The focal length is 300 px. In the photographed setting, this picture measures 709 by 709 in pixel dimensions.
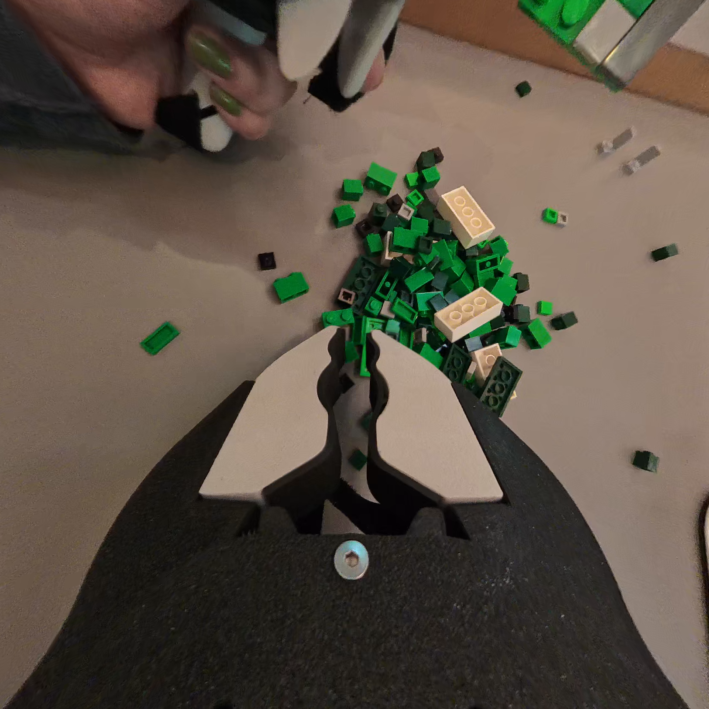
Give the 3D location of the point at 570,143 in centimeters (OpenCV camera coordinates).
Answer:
(15.2, -14.9, 20.9)

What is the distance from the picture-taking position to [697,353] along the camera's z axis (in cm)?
21.0

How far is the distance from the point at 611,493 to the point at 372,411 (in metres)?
0.16

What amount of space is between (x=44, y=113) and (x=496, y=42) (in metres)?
0.26

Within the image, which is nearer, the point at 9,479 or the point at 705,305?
the point at 9,479

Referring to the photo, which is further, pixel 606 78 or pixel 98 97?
pixel 98 97

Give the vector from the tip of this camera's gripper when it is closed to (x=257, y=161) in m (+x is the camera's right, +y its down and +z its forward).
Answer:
(-0.054, -0.098, 0.022)

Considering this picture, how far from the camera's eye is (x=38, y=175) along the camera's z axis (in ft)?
0.47

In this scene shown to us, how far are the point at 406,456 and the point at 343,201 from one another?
153 mm

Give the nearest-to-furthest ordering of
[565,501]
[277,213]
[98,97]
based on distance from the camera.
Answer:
[565,501], [98,97], [277,213]

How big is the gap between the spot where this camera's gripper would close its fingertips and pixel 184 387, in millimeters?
88

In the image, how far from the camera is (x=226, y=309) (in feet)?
0.51

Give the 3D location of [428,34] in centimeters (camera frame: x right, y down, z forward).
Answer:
(4.9, -21.1, 19.6)

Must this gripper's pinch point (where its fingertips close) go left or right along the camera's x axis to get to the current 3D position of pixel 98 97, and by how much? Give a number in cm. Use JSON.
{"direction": "left", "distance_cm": 9.9}

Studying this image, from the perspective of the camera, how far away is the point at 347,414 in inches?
6.30

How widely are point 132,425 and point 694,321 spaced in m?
0.36

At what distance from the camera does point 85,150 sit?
0.15 m

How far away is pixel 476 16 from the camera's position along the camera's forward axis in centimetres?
18.8

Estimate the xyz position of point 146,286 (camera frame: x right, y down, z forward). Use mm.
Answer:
(-103, -34, 148)

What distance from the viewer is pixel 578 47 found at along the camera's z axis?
0.07 metres

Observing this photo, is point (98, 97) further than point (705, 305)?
No

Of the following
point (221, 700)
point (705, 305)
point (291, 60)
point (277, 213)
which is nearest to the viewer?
point (221, 700)

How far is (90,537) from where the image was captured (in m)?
0.13

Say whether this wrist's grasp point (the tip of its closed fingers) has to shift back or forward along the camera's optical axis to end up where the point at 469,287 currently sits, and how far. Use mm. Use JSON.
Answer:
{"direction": "forward", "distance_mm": 24}

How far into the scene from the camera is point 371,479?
0.07 meters

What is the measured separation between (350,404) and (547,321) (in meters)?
0.14

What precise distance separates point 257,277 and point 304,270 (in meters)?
0.03
